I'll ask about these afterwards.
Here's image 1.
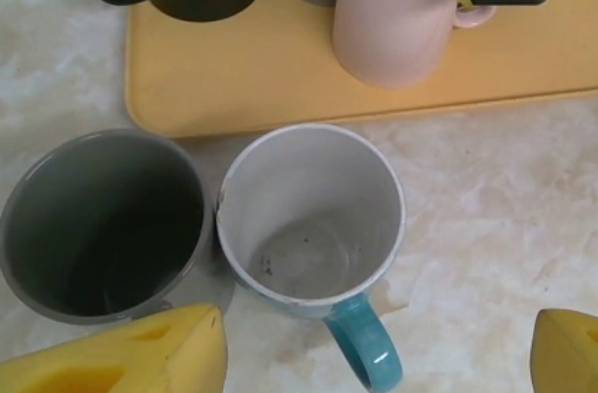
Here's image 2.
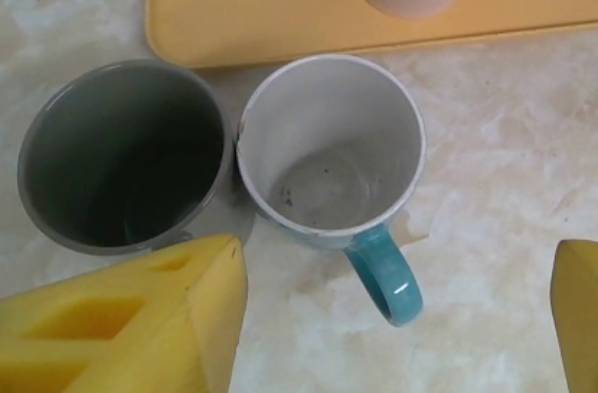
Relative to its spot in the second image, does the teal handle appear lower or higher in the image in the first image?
Lower.
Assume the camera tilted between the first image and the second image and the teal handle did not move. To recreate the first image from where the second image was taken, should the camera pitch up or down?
Up.
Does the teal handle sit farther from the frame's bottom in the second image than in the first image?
Yes.
